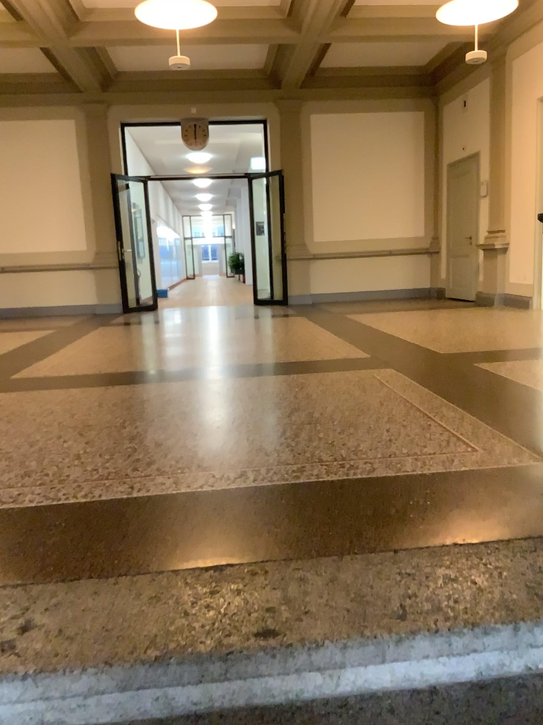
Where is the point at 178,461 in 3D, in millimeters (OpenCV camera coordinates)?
(-365, 424, 2398)

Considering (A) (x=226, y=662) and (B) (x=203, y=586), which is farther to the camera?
(B) (x=203, y=586)

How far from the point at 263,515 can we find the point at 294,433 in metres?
0.87

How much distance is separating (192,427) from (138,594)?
144 centimetres

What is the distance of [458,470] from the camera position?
220 cm

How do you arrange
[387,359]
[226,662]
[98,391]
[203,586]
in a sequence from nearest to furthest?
[226,662] < [203,586] < [98,391] < [387,359]

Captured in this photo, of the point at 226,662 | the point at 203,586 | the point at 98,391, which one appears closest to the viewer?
the point at 226,662

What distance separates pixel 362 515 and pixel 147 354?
130 inches

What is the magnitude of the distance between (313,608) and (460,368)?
2.84 m

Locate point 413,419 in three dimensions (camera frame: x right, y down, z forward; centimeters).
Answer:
(68, 31, 290)

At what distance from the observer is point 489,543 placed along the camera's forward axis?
5.42 feet

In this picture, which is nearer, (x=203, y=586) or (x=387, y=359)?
(x=203, y=586)

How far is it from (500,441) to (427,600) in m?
1.27

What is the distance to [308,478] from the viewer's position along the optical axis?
2166 mm

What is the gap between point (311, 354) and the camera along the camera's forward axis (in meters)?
4.66

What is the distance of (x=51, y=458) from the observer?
2.52m

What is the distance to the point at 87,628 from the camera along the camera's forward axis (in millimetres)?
1338

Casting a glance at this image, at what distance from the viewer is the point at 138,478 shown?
223 centimetres

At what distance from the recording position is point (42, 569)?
1604 mm

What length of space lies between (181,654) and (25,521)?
0.88 meters

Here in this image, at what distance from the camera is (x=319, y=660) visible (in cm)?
127

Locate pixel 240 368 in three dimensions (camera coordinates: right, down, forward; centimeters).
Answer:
(-21, 10, 427)
